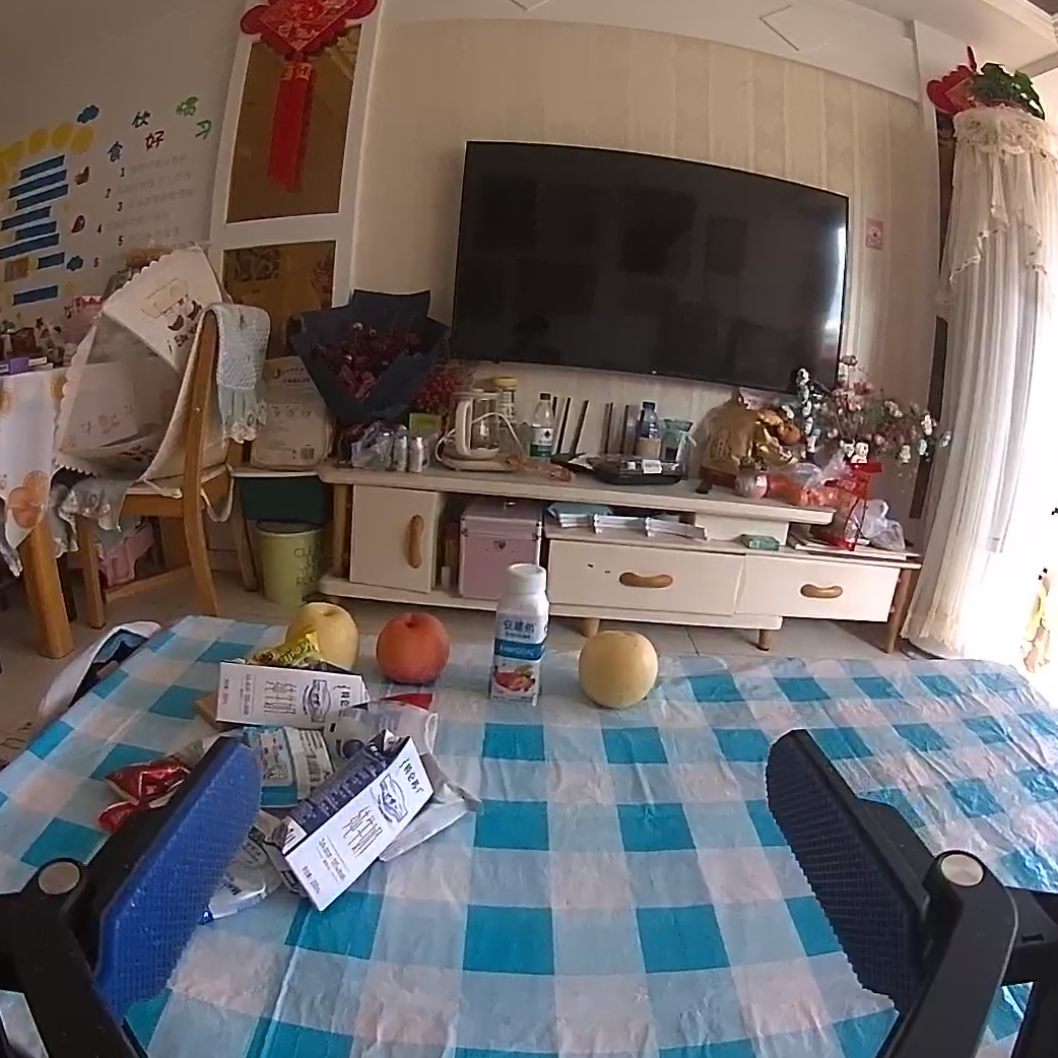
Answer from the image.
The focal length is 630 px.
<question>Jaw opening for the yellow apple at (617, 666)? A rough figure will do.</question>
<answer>79 mm, roughly.</answer>
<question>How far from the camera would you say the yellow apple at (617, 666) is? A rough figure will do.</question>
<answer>Estimated at 605 mm.</answer>
